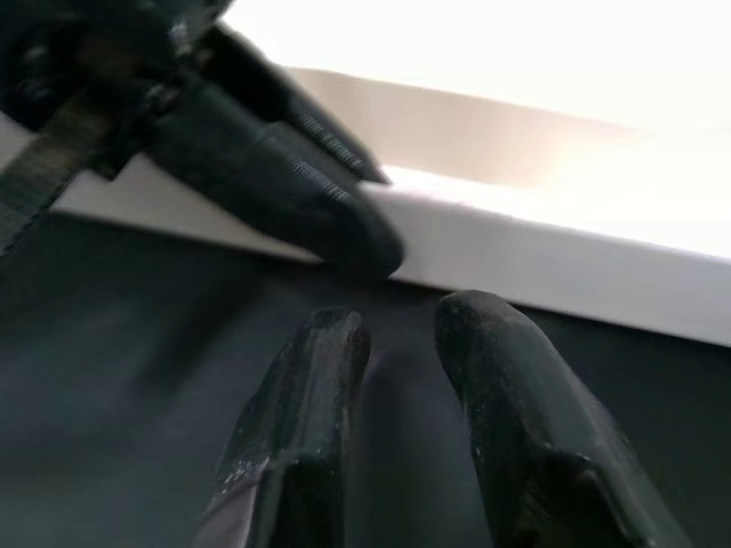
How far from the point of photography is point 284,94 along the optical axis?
0.104m

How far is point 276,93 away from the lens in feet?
0.344

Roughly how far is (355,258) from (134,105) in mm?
52

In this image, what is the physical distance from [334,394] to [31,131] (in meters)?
0.076

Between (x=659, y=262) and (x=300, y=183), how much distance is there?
8.5 cm

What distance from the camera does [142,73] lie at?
7.9cm

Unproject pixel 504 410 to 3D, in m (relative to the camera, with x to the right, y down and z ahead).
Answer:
(0.019, 0.020, 0.064)

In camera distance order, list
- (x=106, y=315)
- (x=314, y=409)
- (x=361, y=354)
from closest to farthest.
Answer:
(x=314, y=409)
(x=361, y=354)
(x=106, y=315)

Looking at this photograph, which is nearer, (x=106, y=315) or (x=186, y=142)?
(x=186, y=142)

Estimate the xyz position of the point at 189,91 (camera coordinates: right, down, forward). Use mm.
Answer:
(-33, -33, 85)

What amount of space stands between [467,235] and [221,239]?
2.59 inches

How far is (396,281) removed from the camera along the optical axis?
5.14 inches

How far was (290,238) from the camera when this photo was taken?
10.0 centimetres

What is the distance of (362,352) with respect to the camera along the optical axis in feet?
0.289

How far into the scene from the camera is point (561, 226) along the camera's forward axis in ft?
0.353

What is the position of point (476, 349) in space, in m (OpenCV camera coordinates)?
(0.018, 0.013, 0.077)

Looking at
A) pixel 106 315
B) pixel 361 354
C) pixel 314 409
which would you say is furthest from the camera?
pixel 106 315

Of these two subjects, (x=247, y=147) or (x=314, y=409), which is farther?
(x=247, y=147)

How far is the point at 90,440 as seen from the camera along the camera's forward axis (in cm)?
10.7

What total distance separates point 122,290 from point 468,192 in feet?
0.306

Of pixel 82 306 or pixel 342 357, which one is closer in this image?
pixel 342 357

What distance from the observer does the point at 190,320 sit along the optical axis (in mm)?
122
